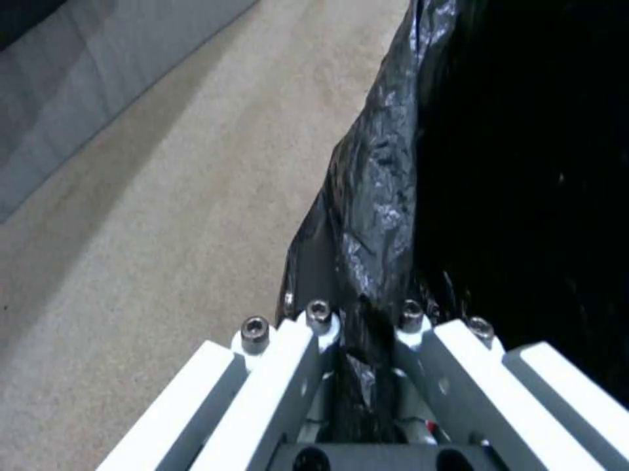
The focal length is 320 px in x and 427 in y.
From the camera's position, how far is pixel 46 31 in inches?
17.02

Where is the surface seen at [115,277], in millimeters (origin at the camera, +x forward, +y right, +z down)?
(443, -278, 44)

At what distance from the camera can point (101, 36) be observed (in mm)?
498

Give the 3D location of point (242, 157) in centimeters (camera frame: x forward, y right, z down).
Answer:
(55.8, -12.6, -10.2)

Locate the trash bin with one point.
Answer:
[387, 196]

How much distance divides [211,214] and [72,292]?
200 mm

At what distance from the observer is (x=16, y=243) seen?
17.92 inches

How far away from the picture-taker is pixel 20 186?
0.471 metres

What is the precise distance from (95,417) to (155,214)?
223 mm

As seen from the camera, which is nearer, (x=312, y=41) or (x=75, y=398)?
(x=75, y=398)

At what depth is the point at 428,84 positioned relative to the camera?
125mm

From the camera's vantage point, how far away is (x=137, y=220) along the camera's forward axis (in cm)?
48.6

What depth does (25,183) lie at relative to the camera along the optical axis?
47.5 cm

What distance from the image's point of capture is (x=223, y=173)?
1.771ft

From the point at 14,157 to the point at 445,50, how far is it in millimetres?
579

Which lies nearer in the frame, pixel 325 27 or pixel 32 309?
pixel 32 309

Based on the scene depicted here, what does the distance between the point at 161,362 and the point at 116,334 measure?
69mm

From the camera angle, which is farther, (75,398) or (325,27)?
(325,27)
